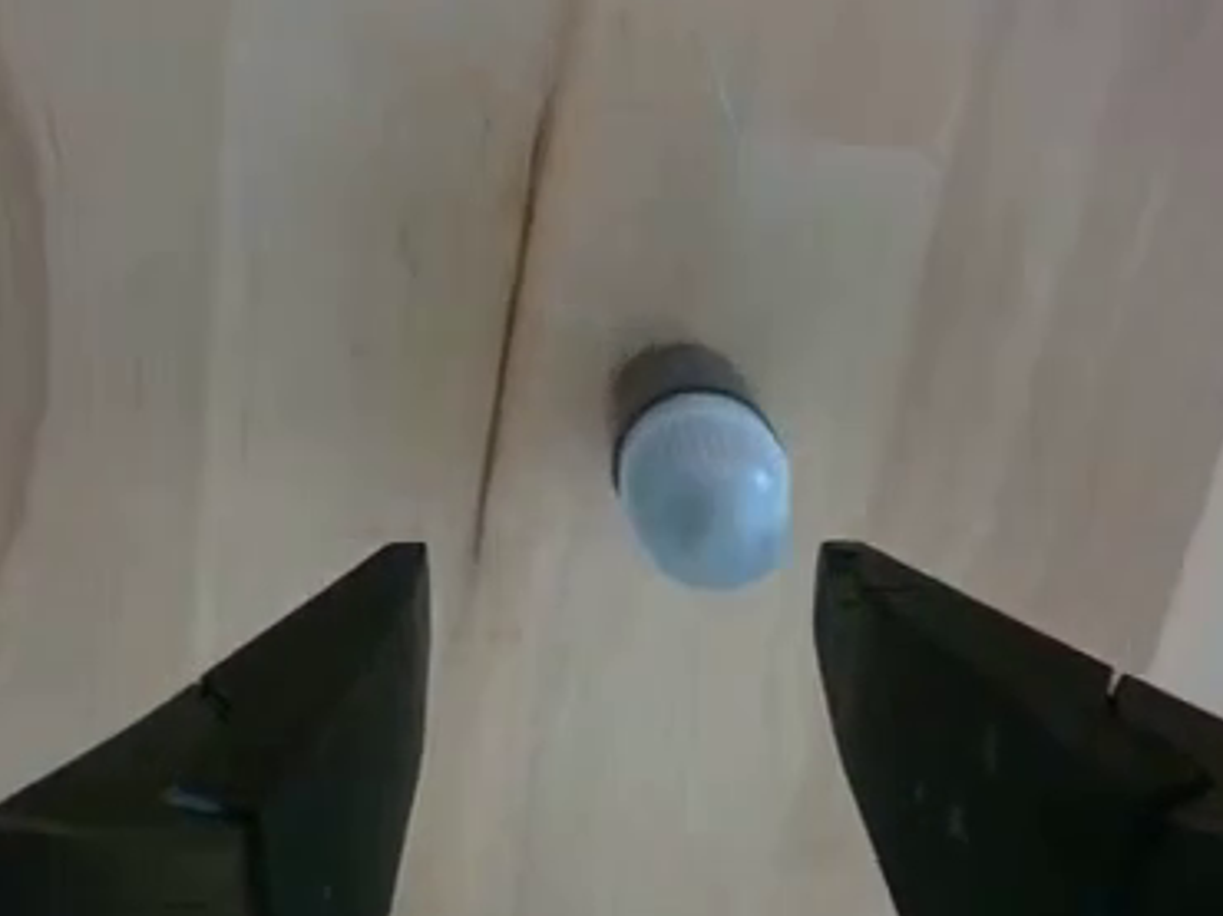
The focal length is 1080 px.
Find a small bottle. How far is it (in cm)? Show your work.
Pixel: (699, 454)
Edges: (615, 471), (787, 464)
Size in pixels = √((787 − 615)² + (471 − 464)²) = 172 px
True size ≈ 1.7 cm
Distance = focal length × true size / size in pixels = 1080 × 1.7 / 172 = 10.7 cm
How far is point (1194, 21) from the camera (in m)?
0.13
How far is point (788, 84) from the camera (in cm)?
13.0
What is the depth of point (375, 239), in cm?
13.7
